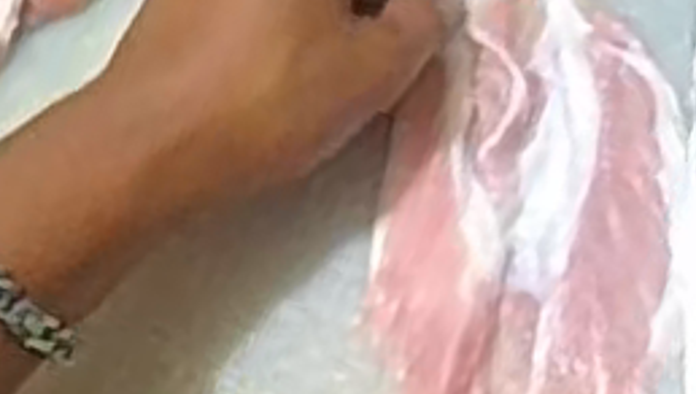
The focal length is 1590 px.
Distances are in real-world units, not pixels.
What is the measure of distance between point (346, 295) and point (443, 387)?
3.8 centimetres

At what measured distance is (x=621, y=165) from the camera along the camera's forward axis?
1.525 feet

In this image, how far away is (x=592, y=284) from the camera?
1.486 feet

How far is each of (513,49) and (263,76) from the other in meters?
0.107

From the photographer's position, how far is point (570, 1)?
0.483m

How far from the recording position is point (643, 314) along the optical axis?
451 millimetres

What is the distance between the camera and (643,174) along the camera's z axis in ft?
1.522

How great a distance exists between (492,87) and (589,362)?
3.35 inches

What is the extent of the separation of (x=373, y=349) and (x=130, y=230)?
94 millimetres

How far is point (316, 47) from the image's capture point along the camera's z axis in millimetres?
410

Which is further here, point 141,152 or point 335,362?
point 335,362

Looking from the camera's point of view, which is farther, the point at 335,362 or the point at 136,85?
the point at 335,362

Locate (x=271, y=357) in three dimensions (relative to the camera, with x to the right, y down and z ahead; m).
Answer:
(-0.022, 0.045, 0.451)

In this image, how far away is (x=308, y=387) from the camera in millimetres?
447

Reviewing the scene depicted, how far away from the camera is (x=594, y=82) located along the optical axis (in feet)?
1.555

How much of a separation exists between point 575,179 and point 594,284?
3.2cm

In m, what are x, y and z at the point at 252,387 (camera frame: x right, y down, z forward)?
(-0.027, 0.053, 0.448)

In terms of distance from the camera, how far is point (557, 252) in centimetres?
46.0

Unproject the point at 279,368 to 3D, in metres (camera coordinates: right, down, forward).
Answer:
(-0.019, 0.048, 0.450)

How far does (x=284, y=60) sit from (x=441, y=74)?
0.082 meters
